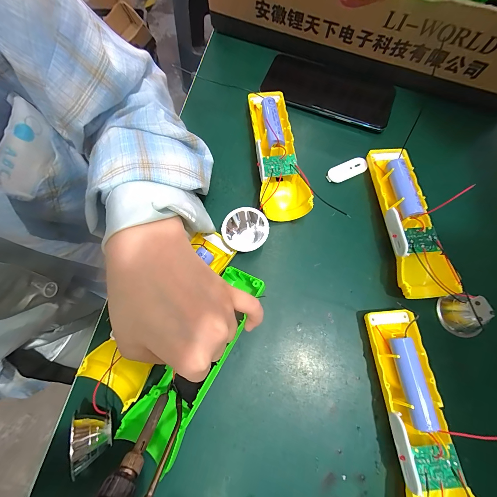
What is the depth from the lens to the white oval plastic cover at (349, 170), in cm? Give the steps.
Edge pixels: (326, 179), (366, 161)
Physical size parallel to the image plane ≈ 5.0 cm
Apparent size = sqrt((366 - 326)^2 + (179 - 161)^2) = 44 px
Focal length ≈ 240 px
Distance from the camera = focal length * physical size / apparent size = 240 * 5.0 / 44 = 27.3 cm
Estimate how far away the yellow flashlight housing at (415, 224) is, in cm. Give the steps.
Edge pixels: (395, 148), (432, 298)
Physical size parallel to the image plane ≈ 15.8 cm
Apparent size = sqrt((432 - 395)^2 + (298 - 148)^2) = 154 px
Distance from the camera = focal length * physical size / apparent size = 240 * 15.8 / 154 = 24.6 cm
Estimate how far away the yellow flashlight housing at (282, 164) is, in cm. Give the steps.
Edge pixels: (274, 91), (289, 221)
Physical size parallel to the image plane ≈ 14.5 cm
Apparent size = sqrt((289 - 274)^2 + (221 - 91)^2) = 131 px
Distance from the camera = focal length * physical size / apparent size = 240 * 14.5 / 131 = 26.6 cm
